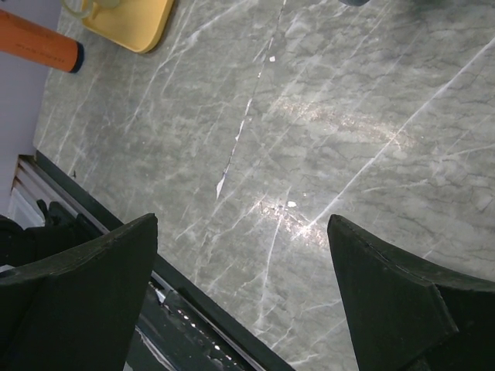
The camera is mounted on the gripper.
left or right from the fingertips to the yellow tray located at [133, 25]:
left
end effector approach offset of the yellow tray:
0.363 meters
